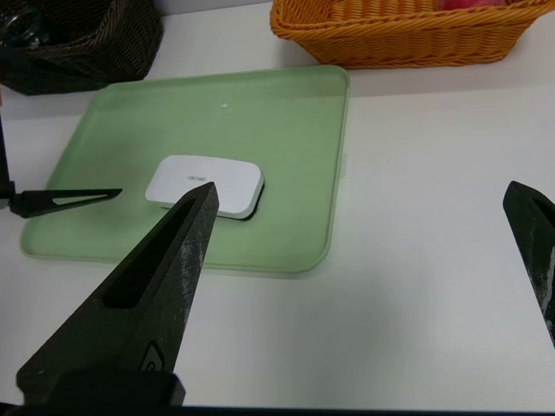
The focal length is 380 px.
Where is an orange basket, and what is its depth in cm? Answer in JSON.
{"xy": [359, 33], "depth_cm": 37.6}
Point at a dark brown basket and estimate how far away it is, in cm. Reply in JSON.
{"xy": [112, 28], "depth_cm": 45.4}
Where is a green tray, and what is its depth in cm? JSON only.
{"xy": [258, 117], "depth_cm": 46.2}
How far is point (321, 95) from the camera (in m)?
0.456
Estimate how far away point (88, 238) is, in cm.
43.2
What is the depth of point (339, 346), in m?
0.319
